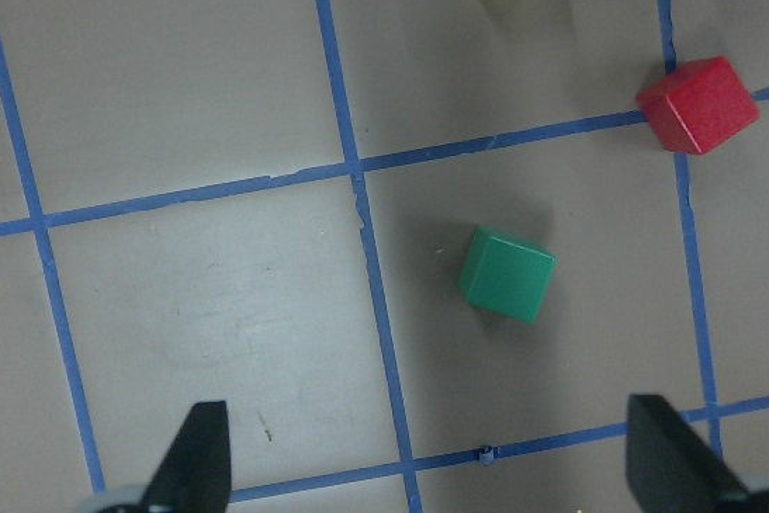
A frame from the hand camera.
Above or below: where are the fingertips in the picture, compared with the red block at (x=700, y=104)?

Below

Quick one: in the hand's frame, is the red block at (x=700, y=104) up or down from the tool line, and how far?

Up 75 mm

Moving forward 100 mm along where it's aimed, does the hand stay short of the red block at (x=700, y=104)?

Yes

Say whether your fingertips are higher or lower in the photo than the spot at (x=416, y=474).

Higher

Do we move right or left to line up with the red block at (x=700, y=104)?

right

